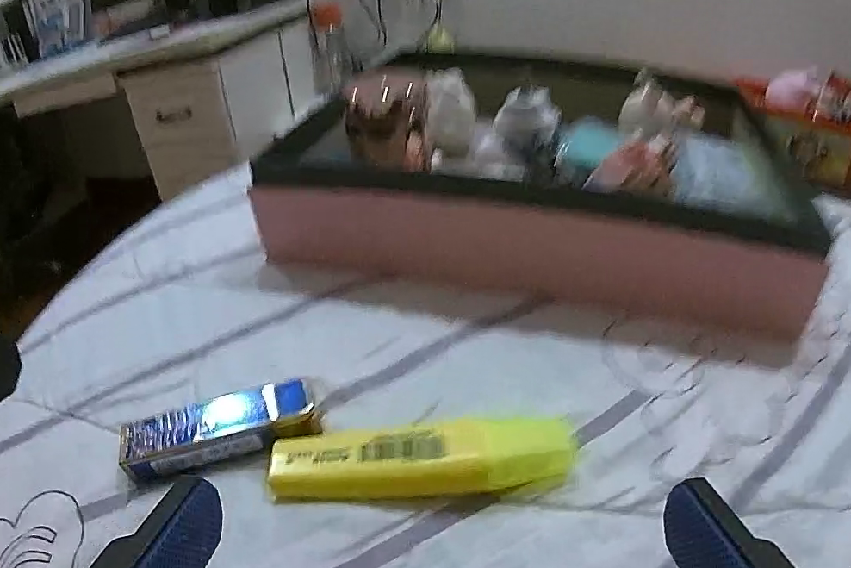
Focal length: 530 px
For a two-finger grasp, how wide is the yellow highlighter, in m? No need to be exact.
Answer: 0.02m.
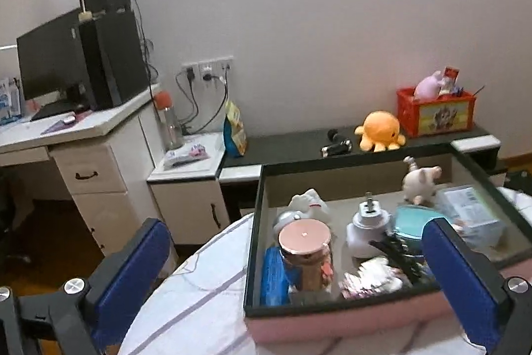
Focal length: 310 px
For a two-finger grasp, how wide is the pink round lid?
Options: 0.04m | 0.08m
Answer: 0.04m
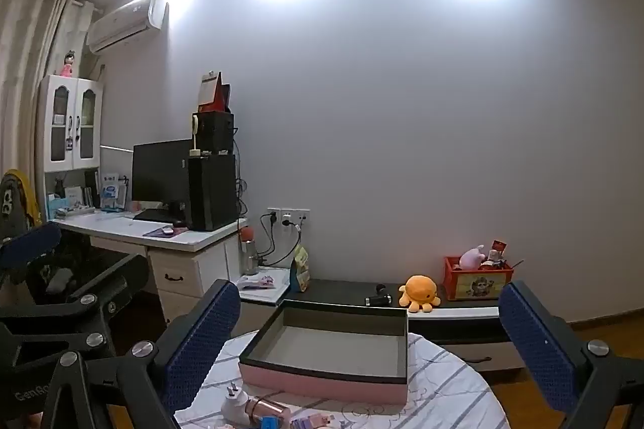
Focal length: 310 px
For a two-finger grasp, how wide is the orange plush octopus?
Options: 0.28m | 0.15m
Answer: 0.15m
